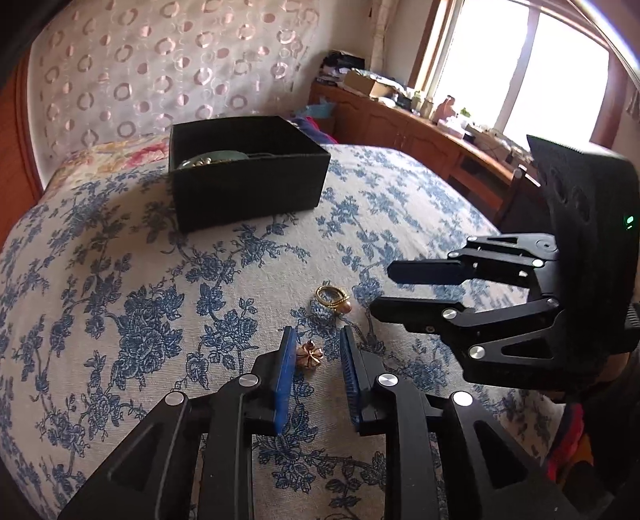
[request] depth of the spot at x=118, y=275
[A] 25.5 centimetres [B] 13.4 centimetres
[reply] B
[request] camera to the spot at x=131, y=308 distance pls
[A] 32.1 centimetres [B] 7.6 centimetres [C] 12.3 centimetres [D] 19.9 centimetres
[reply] C
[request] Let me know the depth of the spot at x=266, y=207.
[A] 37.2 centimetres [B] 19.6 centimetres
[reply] B
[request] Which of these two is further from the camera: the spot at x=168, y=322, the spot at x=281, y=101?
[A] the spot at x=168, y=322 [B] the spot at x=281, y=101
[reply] B
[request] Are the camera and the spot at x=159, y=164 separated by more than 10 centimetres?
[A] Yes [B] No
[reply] A
